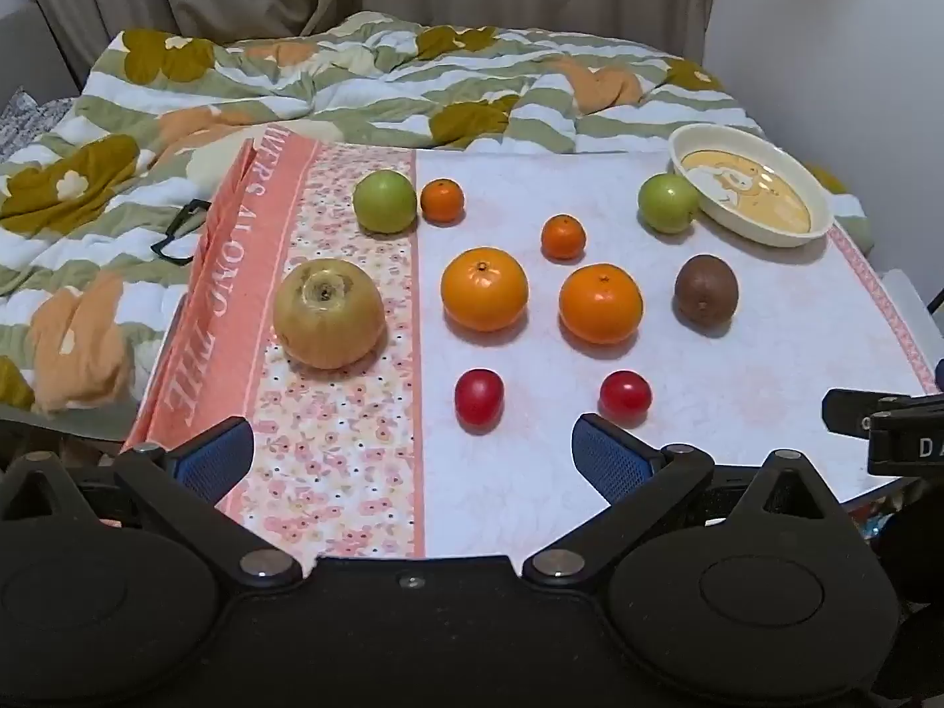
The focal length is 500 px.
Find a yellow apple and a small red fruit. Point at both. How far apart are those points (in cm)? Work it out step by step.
Yellow apple: at (329, 319), depth: about 29.2 cm
Small red fruit: at (480, 391), depth: about 28.6 cm
Gap across the image: about 9.8 cm
Depth gap = 29.2 - 28.6 = 0.6 cm
Straight-line distance = sqrt(gap across the image^2 + depth gap^2) = sqrt(9.8^2 + 0.6^2) = 9.8 cm
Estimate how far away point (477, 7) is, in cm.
134.3
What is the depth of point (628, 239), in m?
0.397
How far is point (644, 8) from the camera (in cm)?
128.8
